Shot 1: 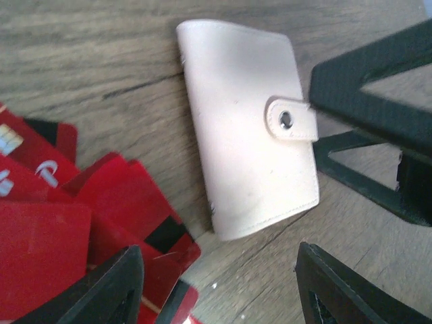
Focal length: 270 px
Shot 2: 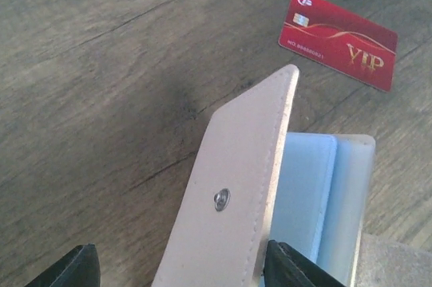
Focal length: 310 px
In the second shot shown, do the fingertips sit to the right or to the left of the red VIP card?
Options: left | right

left

